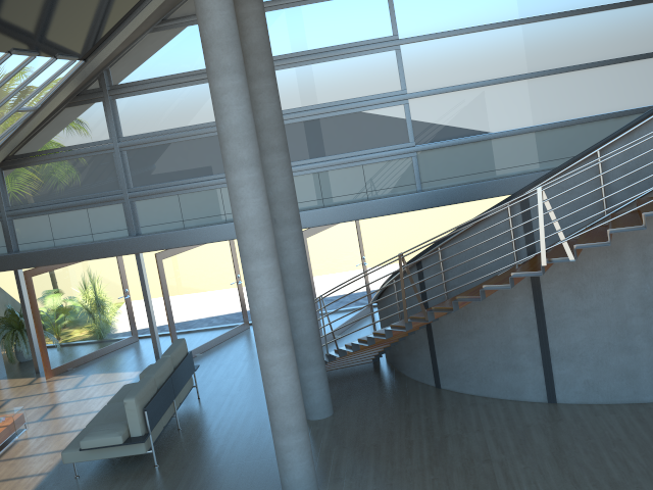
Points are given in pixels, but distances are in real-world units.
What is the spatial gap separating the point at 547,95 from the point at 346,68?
11.1 feet

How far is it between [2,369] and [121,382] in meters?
3.10

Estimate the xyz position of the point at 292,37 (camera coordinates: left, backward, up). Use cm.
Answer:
(56, -1486, 343)

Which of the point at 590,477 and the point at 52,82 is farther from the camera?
the point at 52,82

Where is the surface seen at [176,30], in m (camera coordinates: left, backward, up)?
(2.51, -15.00, 3.59)

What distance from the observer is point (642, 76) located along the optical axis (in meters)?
15.2

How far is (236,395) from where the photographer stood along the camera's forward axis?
13285 millimetres

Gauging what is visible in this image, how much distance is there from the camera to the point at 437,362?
39.5 feet

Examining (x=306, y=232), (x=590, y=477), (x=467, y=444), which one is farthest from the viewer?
(x=306, y=232)

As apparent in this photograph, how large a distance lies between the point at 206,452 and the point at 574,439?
4.40 meters

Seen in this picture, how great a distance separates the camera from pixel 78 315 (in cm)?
1669

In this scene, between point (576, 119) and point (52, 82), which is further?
point (576, 119)

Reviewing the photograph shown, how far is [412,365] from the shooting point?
1261cm

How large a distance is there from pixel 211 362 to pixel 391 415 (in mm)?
4800

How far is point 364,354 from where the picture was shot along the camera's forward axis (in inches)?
506

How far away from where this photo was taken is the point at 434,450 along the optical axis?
1009cm

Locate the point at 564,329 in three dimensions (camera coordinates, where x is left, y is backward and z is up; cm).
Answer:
(-278, -1063, -98)

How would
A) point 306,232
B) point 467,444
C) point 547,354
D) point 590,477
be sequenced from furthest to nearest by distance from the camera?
point 306,232
point 547,354
point 467,444
point 590,477

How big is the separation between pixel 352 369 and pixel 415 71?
501cm

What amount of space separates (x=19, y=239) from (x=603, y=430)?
10840mm

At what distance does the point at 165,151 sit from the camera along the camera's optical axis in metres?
15.4

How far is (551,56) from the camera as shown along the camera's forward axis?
15009mm

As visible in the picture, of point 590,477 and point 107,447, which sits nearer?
point 590,477
